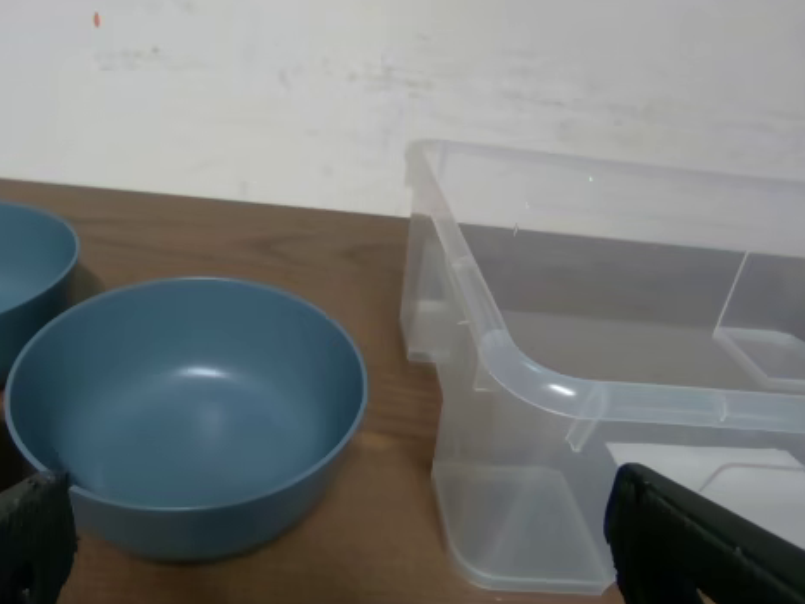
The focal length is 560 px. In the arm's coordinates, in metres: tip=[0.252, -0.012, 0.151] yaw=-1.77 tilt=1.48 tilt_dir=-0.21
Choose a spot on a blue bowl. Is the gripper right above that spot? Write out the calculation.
Blue bowl: at (185, 394)
Going straight down, the gripper lands: below the picture
Error right in the picture ~ -0.066 m
Error up in the picture ~ 0.198 m
Picture right, in the arm's axes = (cos(yaw), sin(yaw)) = (cos(-1.77), sin(-1.77)) = (-0.198, -0.980)
Picture up, in the arm's axes = (-sin(yaw), cos(yaw)) = (0.980, -0.198)
Move = error right * picture right + error up * picture up = -0.066 * (-0.198, -0.980) + 0.198 * (0.980, -0.198) = (0.207, 0.025) m
New position = tip + move = (0.252, -0.012) + (0.207, 0.025) = (0.459, 0.013) m
Distance to move = sqrt(0.207**2 + 0.025**2) = 0.209 m
Lined up (within 0.02 m)? 0.209 >= 0.02, so no
